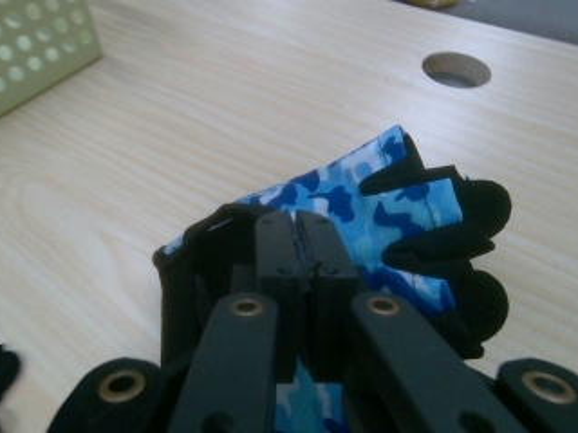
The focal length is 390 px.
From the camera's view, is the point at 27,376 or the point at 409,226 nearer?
the point at 409,226

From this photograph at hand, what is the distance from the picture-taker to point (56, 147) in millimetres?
243

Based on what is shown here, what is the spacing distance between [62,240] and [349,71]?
0.235 m

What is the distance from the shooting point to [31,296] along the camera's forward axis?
180mm

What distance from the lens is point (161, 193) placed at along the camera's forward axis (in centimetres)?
22.3

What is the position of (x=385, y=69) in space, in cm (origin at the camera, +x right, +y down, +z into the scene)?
(7.4, -11.4, 31.0)

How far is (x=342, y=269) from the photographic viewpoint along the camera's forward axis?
0.078m

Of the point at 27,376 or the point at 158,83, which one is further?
the point at 158,83

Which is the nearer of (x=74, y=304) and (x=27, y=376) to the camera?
(x=27, y=376)

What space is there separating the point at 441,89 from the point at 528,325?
0.181 m

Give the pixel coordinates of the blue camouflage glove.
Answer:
(376, 204)

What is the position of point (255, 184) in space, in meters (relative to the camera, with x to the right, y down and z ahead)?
(-0.020, -0.019, 0.231)

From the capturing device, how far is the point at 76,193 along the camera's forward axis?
22.0cm

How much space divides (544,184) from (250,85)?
201mm

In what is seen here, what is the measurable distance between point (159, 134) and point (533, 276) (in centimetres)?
22.8

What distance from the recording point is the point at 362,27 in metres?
0.348

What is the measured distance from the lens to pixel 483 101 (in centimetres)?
28.9

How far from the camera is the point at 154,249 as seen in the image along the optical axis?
200 millimetres
